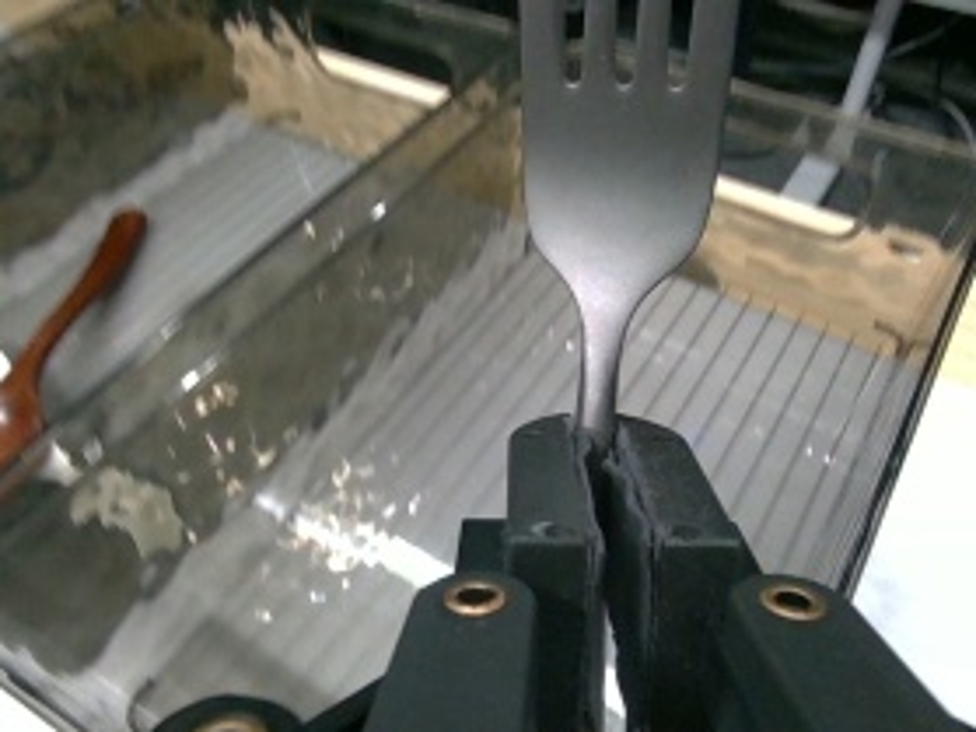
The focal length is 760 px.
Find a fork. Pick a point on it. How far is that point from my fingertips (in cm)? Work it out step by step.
Where the fingertips would meet: at (573, 464), depth ≈ 11.2 cm
Fork: at (624, 159), depth ≈ 9.2 cm
Ahead = object depth - fingertip depth = 9.2 - 11.2 = -2.0 cm
Right of the fingertips ≈ 0.5 cm
Down from the fingertips ≈ -3.8 cm
Total distance = √(ahead² + right² + down²) = √((-2.0)² + 0.5² + (-3.8)²) = 4.3 cm
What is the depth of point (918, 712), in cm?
5.6
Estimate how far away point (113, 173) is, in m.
0.339
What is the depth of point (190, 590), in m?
0.232
